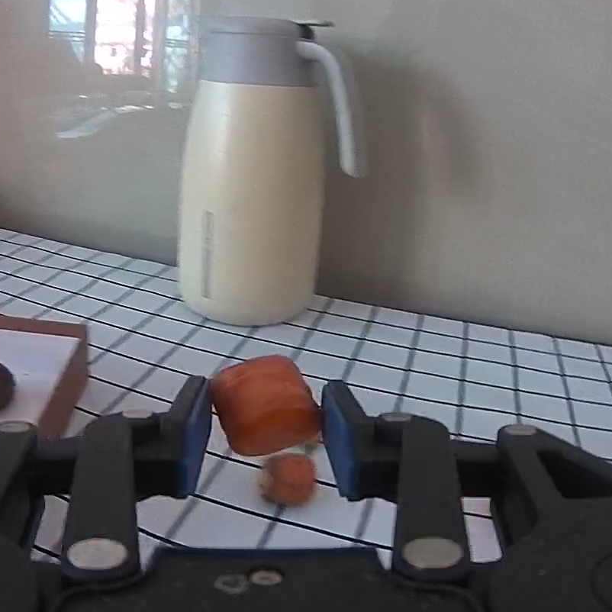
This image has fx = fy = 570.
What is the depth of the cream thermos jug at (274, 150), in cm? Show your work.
Physical size ~ 27.6 cm
Opposite edges: (260, 324), (285, 19)
Size in the image = sqrt((285 - 260)**2 + (324 - 19)**2) = 306 px
Depth = focal length * physical size / size in the image = 570 * 27.6 / 306 = 51.4 cm
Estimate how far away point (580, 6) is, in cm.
47.2
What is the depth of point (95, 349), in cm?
47.2
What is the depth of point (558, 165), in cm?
52.5
